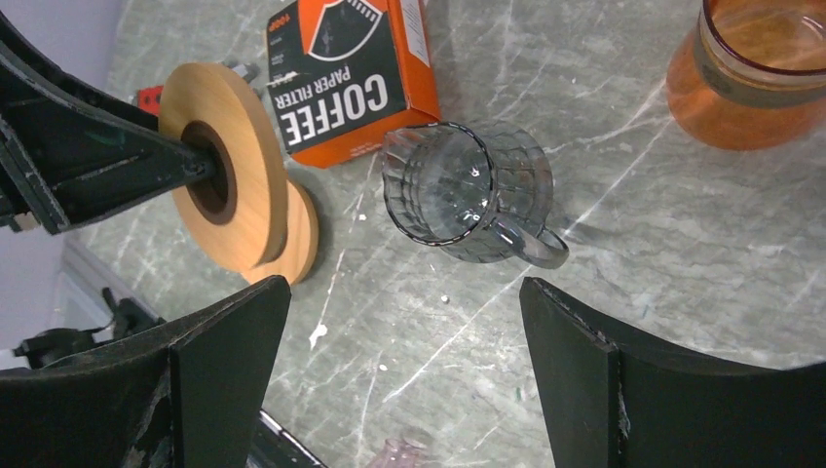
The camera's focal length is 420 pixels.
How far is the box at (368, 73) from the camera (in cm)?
37.1
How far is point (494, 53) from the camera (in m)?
0.338
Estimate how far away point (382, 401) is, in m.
0.398
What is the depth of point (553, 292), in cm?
12.0
